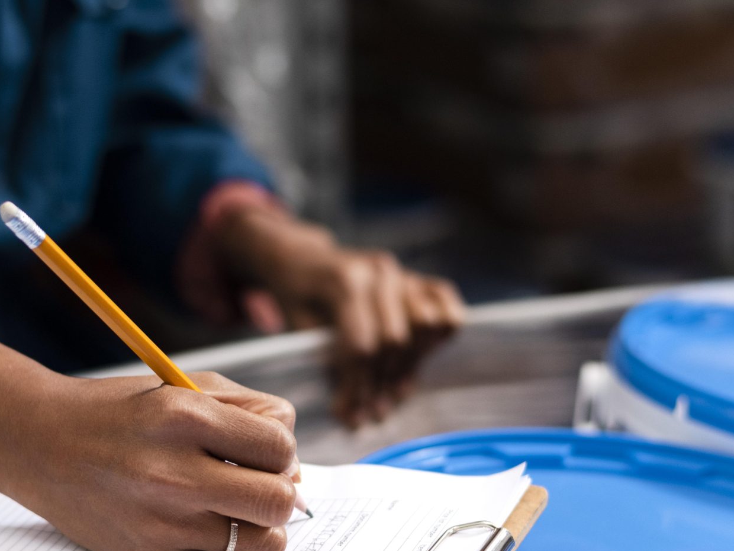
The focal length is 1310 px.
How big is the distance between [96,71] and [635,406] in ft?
2.03

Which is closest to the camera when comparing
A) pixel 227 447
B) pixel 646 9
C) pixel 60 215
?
pixel 227 447

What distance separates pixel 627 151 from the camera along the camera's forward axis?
2.63 metres

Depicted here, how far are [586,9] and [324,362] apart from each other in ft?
5.28

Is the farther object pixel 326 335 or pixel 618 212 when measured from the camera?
pixel 618 212

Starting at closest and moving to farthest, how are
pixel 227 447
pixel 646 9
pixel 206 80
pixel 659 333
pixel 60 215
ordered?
pixel 227 447, pixel 659 333, pixel 60 215, pixel 206 80, pixel 646 9

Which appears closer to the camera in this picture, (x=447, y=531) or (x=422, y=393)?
(x=447, y=531)

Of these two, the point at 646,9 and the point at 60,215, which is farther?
the point at 646,9

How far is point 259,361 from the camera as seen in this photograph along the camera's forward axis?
3.35ft

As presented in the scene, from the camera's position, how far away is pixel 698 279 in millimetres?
2446

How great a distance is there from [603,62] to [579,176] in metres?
0.22

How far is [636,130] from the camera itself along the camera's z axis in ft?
8.61

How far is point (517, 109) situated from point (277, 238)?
1412 mm

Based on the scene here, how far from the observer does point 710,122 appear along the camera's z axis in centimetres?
269

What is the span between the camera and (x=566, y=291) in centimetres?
206

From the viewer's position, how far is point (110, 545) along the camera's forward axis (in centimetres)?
61

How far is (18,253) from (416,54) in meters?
1.71

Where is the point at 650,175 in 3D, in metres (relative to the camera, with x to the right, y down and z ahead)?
(0.56, -0.20, 2.68)

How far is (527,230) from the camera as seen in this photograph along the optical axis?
261 centimetres

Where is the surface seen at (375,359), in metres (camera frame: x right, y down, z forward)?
(0.01, 0.07, 1.04)

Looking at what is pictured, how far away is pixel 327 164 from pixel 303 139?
6 centimetres

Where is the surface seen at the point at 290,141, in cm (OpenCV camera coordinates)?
(-13, -22, 220)

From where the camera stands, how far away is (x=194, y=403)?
0.60m
